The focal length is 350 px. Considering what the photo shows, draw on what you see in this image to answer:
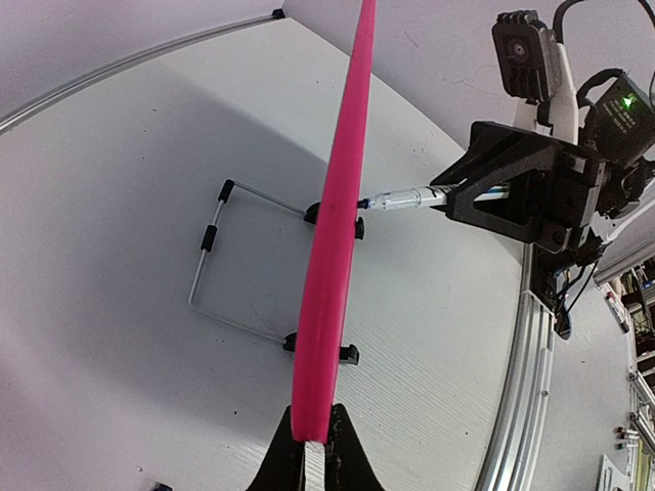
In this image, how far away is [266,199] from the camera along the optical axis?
40.0cm

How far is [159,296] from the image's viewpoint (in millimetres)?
293

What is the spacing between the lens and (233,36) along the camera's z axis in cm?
55.9

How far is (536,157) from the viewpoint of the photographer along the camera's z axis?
0.168 meters

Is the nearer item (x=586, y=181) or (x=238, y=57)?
(x=586, y=181)

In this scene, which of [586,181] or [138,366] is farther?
[138,366]

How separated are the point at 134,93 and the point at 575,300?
0.884 m

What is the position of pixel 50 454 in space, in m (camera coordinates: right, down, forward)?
(-0.214, 0.172, 0.182)

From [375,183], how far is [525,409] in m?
0.401

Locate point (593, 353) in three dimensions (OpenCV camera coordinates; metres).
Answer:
(0.586, 0.244, 0.556)

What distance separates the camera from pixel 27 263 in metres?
0.244

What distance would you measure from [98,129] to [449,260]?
19.85 inches

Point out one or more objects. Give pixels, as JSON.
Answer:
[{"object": "wire stand", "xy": [209, 238]}]

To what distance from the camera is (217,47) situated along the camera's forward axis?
20.45 inches

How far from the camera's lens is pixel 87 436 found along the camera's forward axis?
205mm

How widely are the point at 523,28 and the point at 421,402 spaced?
363mm

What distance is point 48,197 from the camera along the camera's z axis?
0.281 meters

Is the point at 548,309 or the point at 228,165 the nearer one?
the point at 228,165
